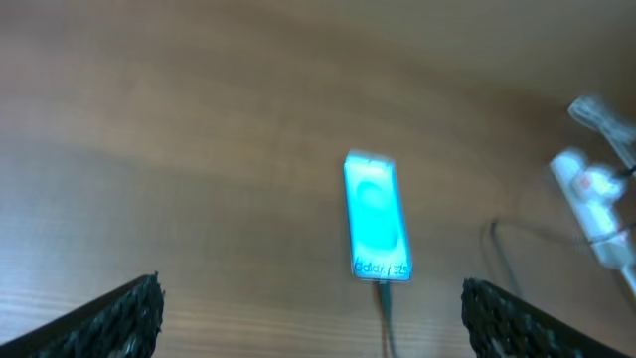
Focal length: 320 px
Please say distance from gripper finger tip until the phone at 381,250. [mm]
about 262 mm
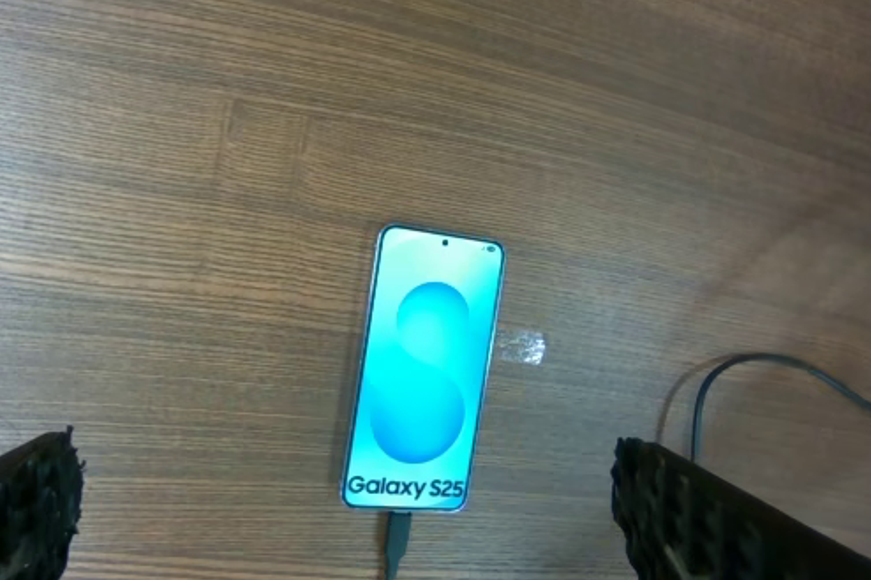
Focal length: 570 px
Please say distance from gripper finger tip until the phone at 439,270. [mm]
about 207 mm
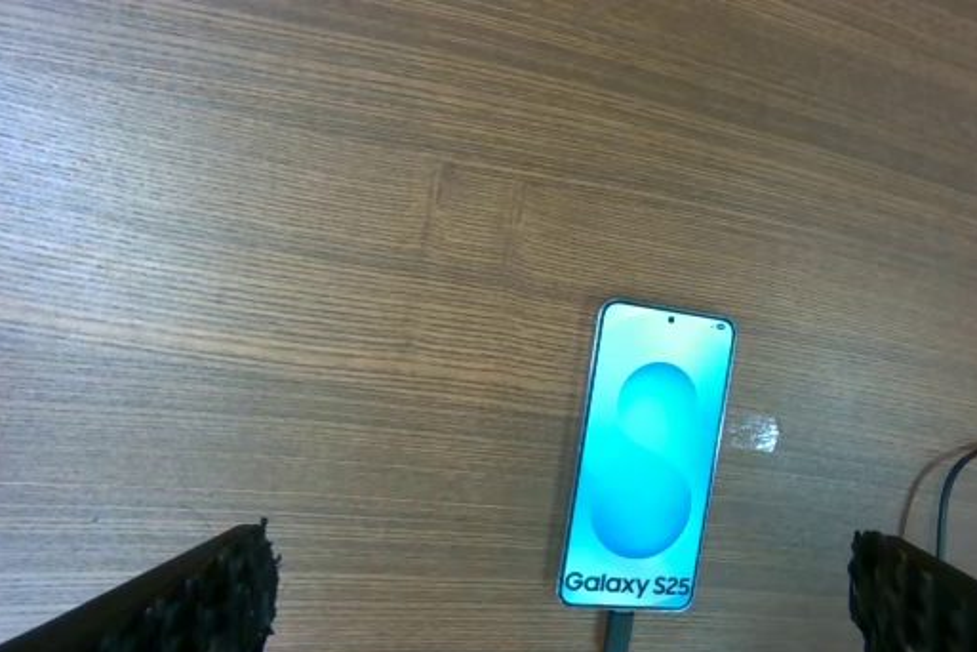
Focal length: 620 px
Please say distance from gripper finger tip until the phone at 663,346. [mm]
about 206 mm
